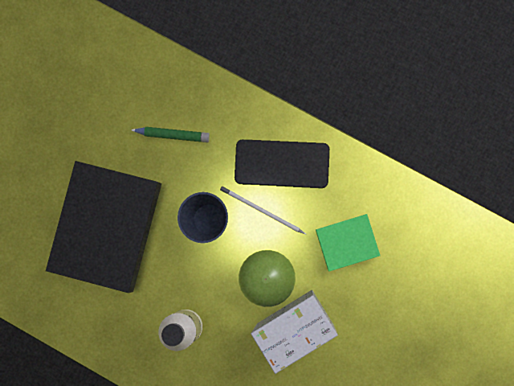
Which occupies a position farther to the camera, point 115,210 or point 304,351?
point 115,210

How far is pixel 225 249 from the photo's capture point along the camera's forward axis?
4.104 feet

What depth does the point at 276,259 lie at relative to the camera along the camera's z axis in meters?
1.181

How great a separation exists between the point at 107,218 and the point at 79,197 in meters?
0.052

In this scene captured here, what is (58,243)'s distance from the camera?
1.229 metres

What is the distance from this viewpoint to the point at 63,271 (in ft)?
4.020

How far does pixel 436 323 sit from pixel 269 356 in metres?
0.288

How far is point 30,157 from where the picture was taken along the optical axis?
50.30 inches

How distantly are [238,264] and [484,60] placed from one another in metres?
1.113

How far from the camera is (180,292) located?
1.250m

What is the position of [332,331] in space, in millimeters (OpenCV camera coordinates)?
(99, 181, 1080)

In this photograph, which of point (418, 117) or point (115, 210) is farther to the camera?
point (418, 117)

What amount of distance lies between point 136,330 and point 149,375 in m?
0.070

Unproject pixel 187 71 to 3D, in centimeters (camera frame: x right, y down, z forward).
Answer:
(-10.7, -18.6, 127.3)

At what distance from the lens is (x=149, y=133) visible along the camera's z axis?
1255mm

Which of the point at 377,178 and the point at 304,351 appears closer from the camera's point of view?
the point at 304,351

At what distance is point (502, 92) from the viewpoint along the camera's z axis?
6.787 feet
